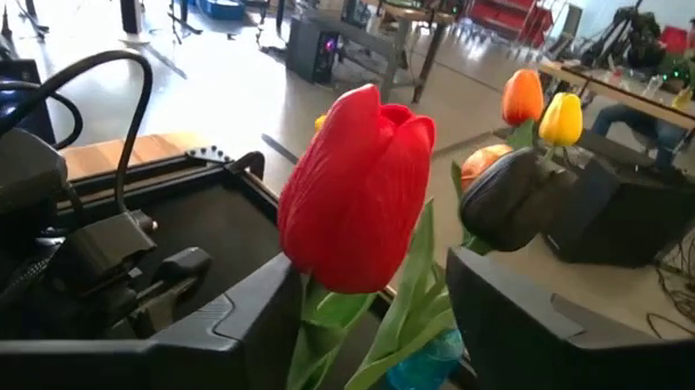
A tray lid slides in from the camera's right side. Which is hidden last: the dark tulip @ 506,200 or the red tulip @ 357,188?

the red tulip

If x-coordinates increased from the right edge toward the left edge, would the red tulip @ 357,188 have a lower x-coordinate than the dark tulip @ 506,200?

no

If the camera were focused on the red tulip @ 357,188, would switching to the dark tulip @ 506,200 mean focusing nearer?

no

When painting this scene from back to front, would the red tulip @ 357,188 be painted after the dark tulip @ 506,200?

yes

